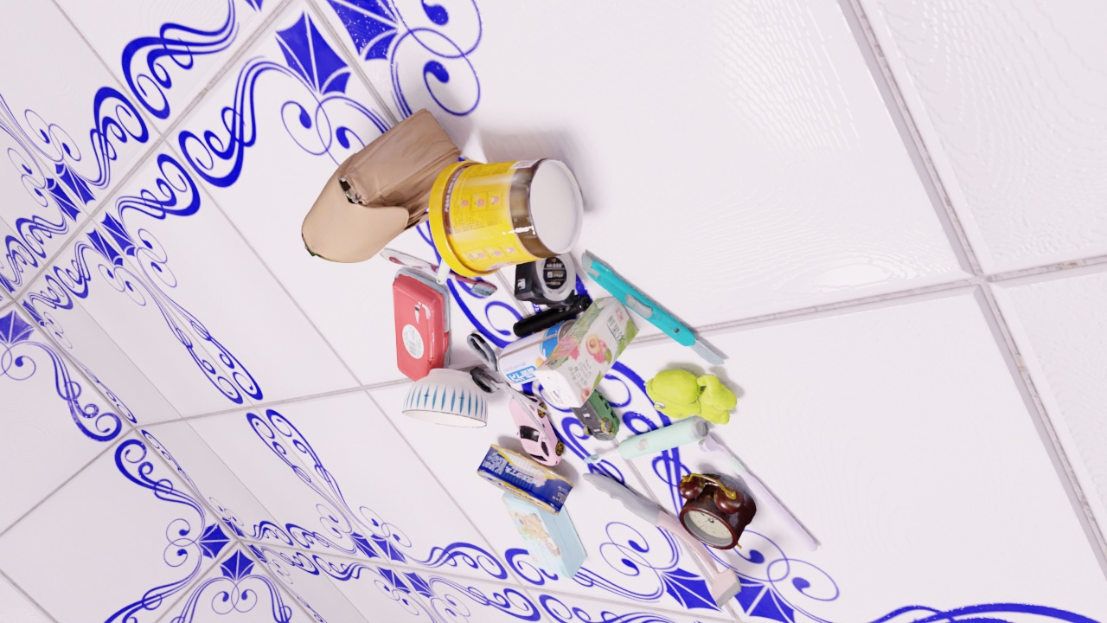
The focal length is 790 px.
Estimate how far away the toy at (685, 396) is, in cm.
86.6
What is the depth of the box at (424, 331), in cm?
109.7
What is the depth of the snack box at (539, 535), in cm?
124.1
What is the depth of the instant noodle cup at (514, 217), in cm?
78.4
